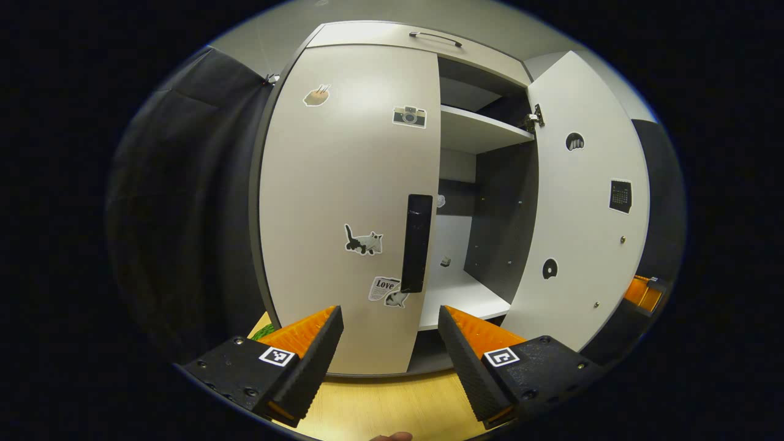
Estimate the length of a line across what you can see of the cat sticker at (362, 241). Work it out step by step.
True span ≈ 4.8 cm
Edge pixels: (346, 237), (382, 247)
Span in pixels = √((382 - 346)² + (247 - 237)²) = 37 px
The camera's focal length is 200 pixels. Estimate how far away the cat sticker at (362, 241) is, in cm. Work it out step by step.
Distance from the camera = focal length × true span / span in pixels = 200 × 4.8 / 37 = 25.9 cm
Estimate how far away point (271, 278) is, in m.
0.236
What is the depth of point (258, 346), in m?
0.062
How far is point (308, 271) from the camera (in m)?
0.244
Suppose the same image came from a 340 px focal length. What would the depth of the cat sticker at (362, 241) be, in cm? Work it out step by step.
Distance from the camera = focal length × true span / span in pixels = 340 × 4.8 / 37 = 44.1 cm
